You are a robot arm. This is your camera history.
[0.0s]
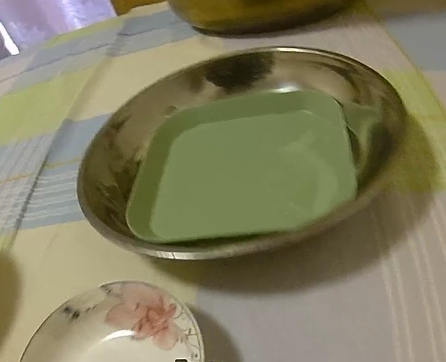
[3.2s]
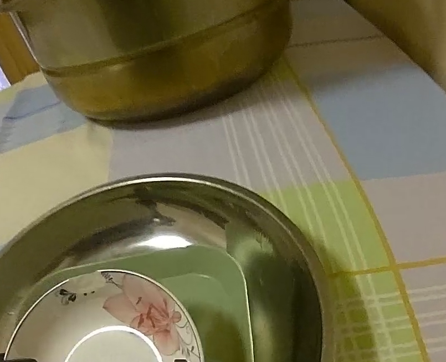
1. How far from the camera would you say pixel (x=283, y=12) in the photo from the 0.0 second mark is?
Pixel (x=283, y=12) in the photo from the 0.0 second mark sits 41.6 cm from the camera.
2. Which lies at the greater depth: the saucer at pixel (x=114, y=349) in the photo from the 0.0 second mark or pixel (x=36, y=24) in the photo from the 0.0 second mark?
Seen from the camera, of the saucer at pixel (x=114, y=349) in the photo from the 0.0 second mark and pixel (x=36, y=24) in the photo from the 0.0 second mark the further one is pixel (x=36, y=24) in the photo from the 0.0 second mark.
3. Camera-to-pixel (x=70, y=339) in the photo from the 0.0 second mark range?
The distance from the camera to pixel (x=70, y=339) in the photo from the 0.0 second mark is 17.6 cm.
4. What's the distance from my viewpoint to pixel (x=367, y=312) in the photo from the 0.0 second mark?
The distance from the camera to pixel (x=367, y=312) in the photo from the 0.0 second mark is 18.2 cm.
